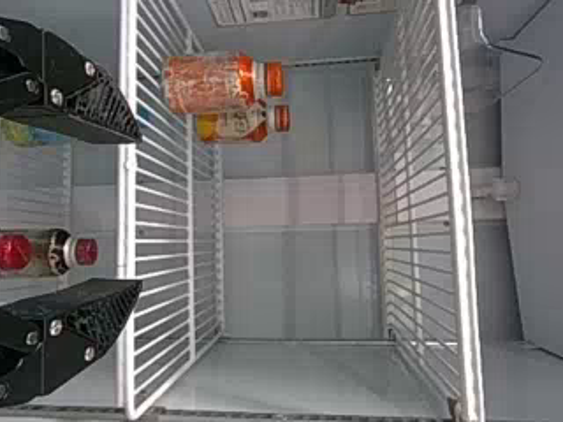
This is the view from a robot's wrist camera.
Prompt: Which of the two, the spot at (34, 48) or the spot at (122, 37), is further from the camera? Format: JSON
Response: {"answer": "spot at (122, 37)"}

Prompt: Let me check the distance from the spot at (470, 403) to the spot at (122, 37). [cm] Format: JSON
Response: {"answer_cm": 42.3}

Prompt: Let me check the distance from the spot at (504, 123) to the spot at (34, 48). [cm] Format: JSON
Response: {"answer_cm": 66.7}

Prompt: What's the distance to the spot at (532, 285) from the camera position? [cm] Format: JSON
Response: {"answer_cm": 56.1}

